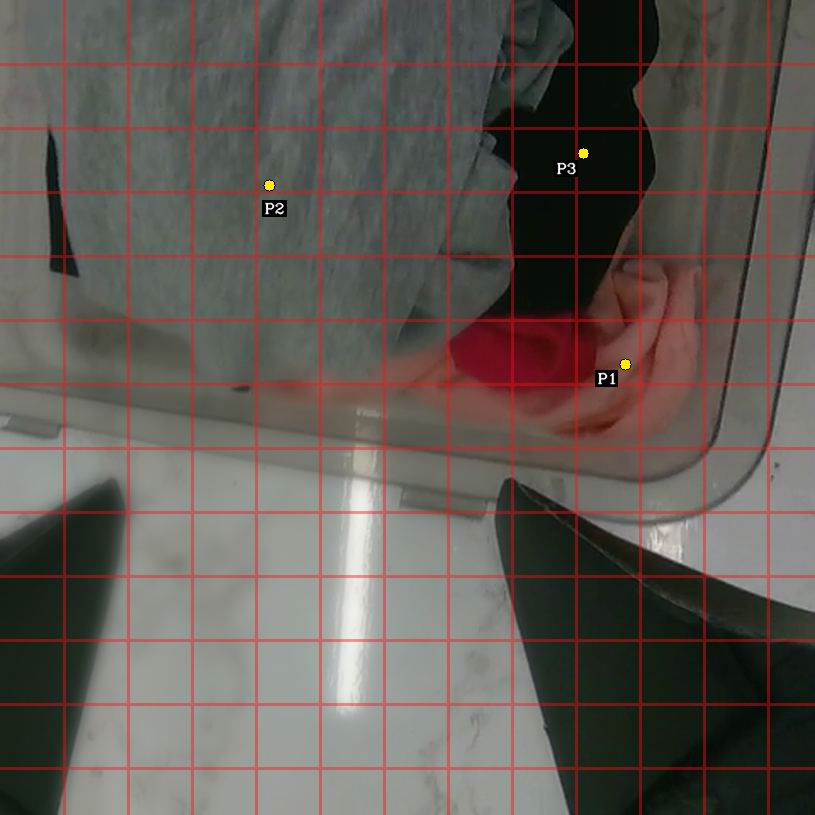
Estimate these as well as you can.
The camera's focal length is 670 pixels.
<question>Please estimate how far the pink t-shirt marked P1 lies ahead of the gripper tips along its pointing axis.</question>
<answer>About 10.8cm.</answer>
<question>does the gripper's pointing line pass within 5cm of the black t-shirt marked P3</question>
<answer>No.</answer>
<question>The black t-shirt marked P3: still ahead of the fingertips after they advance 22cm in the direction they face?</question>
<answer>No.</answer>
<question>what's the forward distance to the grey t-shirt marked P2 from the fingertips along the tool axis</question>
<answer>About 10.8cm.</answer>
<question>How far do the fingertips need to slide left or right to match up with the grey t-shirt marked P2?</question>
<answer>Left: 1.2cm.</answer>
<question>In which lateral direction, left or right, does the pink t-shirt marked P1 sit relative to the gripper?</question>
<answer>Right.</answer>
